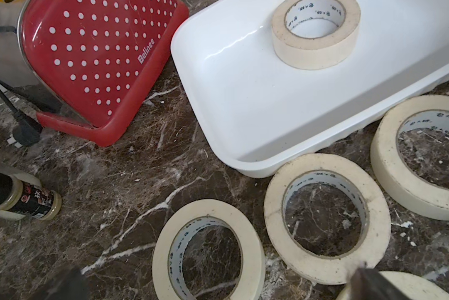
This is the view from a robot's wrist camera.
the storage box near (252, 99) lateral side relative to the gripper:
Right
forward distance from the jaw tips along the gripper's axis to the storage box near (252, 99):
30.4 cm
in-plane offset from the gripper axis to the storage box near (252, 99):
Right: 5.0 cm, then down: 6.2 cm
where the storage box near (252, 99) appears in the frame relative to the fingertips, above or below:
Above
